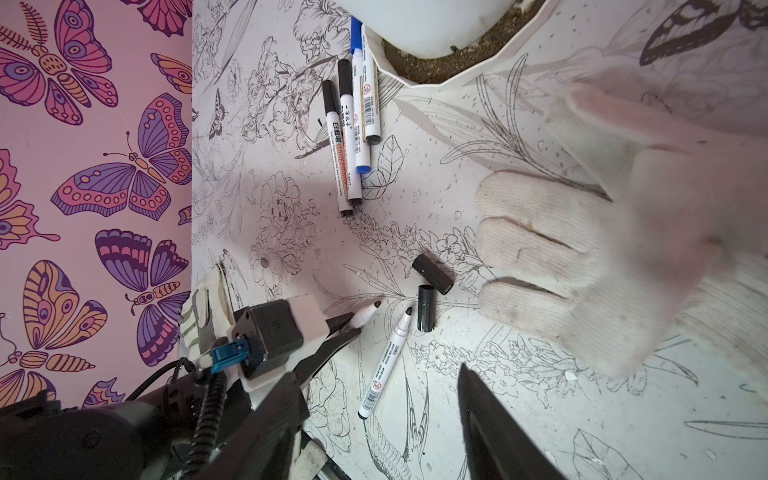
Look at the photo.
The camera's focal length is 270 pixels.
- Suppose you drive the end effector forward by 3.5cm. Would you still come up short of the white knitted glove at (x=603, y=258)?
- Yes.
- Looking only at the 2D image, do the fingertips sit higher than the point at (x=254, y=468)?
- Yes.
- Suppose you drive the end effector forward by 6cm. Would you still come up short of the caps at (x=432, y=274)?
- Yes.
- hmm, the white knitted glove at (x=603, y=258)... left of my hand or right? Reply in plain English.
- Compared with the jaws, the white knitted glove at (x=603, y=258) is off to the right.
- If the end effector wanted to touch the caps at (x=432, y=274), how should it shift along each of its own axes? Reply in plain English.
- In the gripper frame, the offset from the fingertips to the caps at (x=432, y=274) is 0.046m to the right, 0.036m down and 0.116m forward.
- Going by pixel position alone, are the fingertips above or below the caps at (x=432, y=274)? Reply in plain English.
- The fingertips appear below the caps at (x=432, y=274) in the frame.
